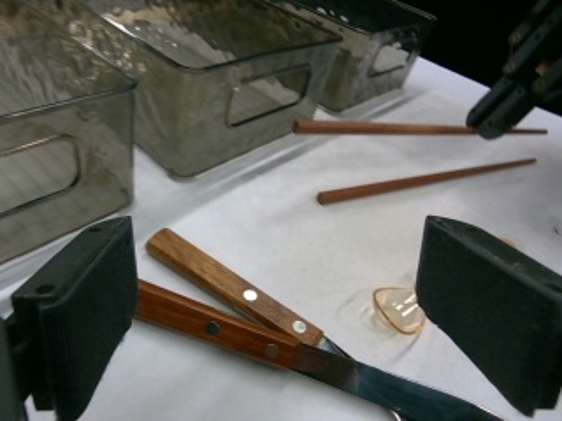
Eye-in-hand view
Question: Depth reading at the wooden-handled knife located at (227, 288), in mm?
Answer: Approx. 180 mm.

Question: How far away from the viewer does the spot at (355, 328) sit, in mm?
Answer: Approx. 195 mm.

Question: Now find how far the wooden-handled knife located at (227, 288) is from the spot at (487, 334). In mm, please.
Answer: Approx. 121 mm.

Question: For the spot at (487, 334) and the spot at (232, 379), whose distance to the camera is larger?
Answer: The spot at (232, 379).

Question: Find how much deeper the spot at (374, 121) is than the spot at (222, 207) in this image. In mm, please.
Answer: Approx. 142 mm.

Question: Tell me the distance between the camera and the spot at (4, 90). In mm, please.
Answer: Approx. 265 mm.

